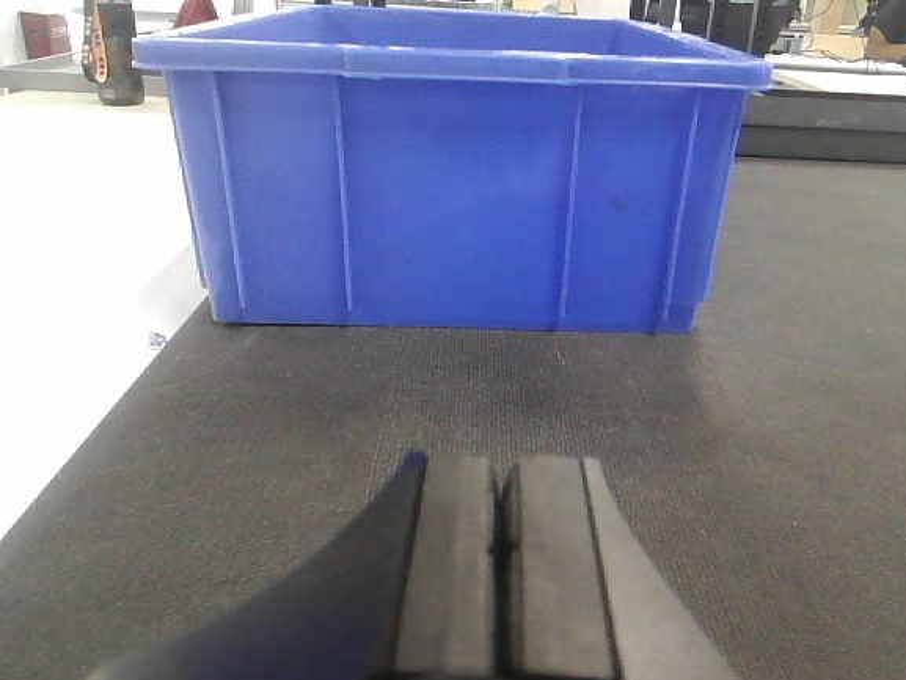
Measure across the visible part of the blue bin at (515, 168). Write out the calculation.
True size ≈ 32.1 cm
Edge pixels: (180, 162), (731, 173)
Size in pixels = √((731 - 180)² + (173 - 162)²) = 551 px
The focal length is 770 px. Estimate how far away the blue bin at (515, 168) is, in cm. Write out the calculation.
Depth = focal length × true size / size in pixels = 770 × 32.1 / 551 = 44.9 cm
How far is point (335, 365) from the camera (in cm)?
45.6
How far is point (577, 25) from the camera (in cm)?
81.0
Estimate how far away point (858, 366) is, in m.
0.48
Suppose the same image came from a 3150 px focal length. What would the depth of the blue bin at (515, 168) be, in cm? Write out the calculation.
Depth = focal length × true size / size in pixels = 3150 × 32.1 / 551 = 183.5 cm
